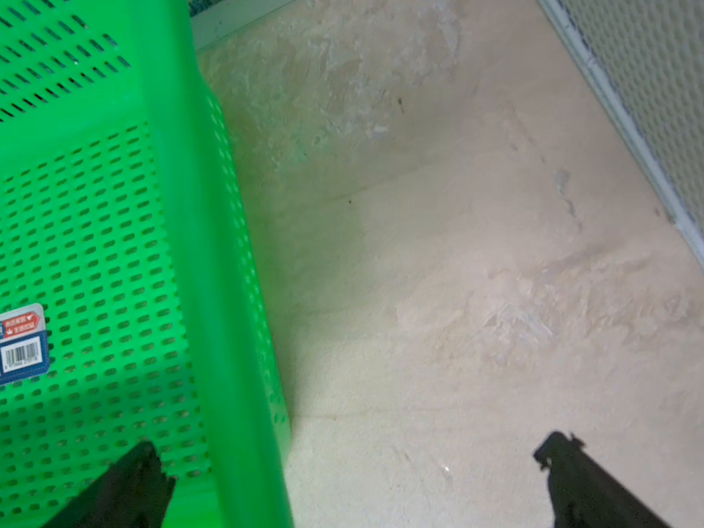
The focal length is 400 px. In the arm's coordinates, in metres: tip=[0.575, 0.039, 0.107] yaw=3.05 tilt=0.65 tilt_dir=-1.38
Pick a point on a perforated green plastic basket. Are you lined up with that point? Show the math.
Perforated green plastic basket: at (15, 166)
Going straight down, the gripper lands at: (394, 395)
Error right in the picture ~ -0.215 m
Error up in the picture ~ 0.109 m
Picture right, in the arm's axes = (cos(yaw), sin(yaw)) = (cos(3.05), sin(3.05)) = (-0.996, 0.091)
Picture up, in the arm's axes = (-sin(yaw), cos(yaw)) = (-0.091, -0.996)
Move = error right * picture right + error up * picture up = -0.215 * (-0.996, 0.091) + 0.109 * (-0.091, -0.996) = (0.204, -0.128) m
Goal = tip + move = (0.575, 0.039) + (0.204, -0.128) = (0.779, -0.089) m
Length of the move = sqrt(0.204**2 + (-0.128)**2) = 0.241 m
Lined up (within 0.02 m)? 0.241 >= 0.02, so no
